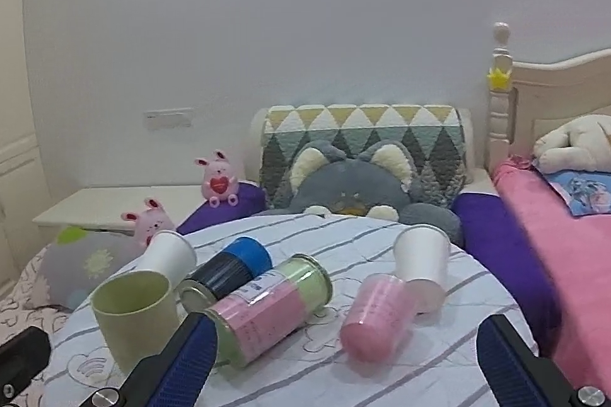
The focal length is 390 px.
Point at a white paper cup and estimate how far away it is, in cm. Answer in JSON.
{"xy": [422, 247], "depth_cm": 43.4}
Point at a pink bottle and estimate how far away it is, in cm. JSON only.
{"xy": [381, 315], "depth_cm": 33.9}
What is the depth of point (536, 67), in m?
1.128
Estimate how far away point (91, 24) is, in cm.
130.0
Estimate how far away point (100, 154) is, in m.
1.565
